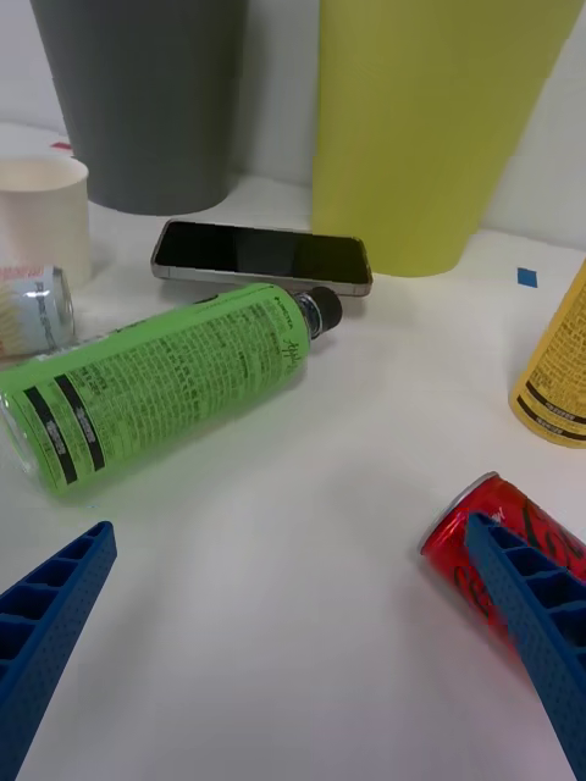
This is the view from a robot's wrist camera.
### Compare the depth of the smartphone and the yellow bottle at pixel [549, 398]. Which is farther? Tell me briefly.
Probably the smartphone.

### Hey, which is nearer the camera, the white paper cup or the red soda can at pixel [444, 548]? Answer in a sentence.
Pretty sure it's the red soda can.

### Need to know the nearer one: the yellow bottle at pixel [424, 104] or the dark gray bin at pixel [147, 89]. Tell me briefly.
Should be the yellow bottle.

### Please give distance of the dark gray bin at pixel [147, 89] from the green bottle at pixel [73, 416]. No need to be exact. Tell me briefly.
Approximately 34 centimetres.

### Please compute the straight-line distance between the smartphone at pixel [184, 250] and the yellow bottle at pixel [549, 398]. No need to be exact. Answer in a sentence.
I'd say 27 centimetres.

